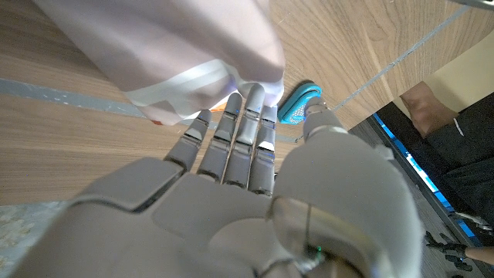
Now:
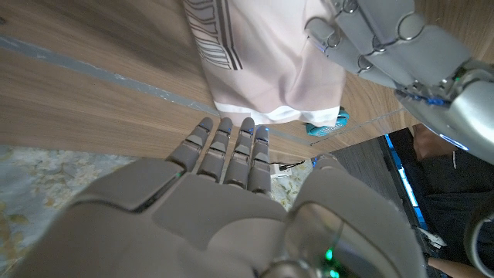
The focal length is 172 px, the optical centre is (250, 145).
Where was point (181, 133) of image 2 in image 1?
[123, 154]
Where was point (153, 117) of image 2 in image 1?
[70, 136]
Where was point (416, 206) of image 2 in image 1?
[436, 191]
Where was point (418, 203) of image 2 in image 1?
[438, 187]
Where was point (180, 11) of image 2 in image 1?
out of view
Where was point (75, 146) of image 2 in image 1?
out of view
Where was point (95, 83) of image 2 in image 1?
out of view
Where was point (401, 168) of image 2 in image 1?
[408, 156]
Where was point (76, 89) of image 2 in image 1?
out of view
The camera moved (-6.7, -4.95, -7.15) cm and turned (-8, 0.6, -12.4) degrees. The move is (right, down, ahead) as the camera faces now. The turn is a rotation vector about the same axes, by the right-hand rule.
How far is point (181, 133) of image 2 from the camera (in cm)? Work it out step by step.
Same point in image 1: (123, 154)
Lens distortion: small
Without the rotation = (123, 154) rotated by (8, -0.6, 12.4) degrees = (122, 102)
Disparity in x = 122 - 181 = -59 px
Pixels from centre = 122 - 250 = -128 px
Depth = (focal length * move right - pixels from centre * move ahead) / disparity = (172 * (-6.7) - (-128) * (-7.15)) / (-59) = (-1152.4 - 915.2) / (-59) = -2067.6 / (-59) = 35.0 cm
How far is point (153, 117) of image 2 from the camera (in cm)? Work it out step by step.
Same point in image 1: (70, 136)
Lens distortion: small
Without the rotation = (70, 136) rotated by (8, -0.6, 12.4) degrees = (69, 71)
Disparity in x = 69 - 153 = -84 px
Pixels from centre = 69 - 250 = -181 px
Depth = (focal length * move right - pixels from centre * move ahead) / disparity = (172 * (-6.7) - (-181) * (-7.15)) / (-84) = (-1152.4 - 1294.15) / (-84) = -2446.55 / (-84) = 29.1 cm
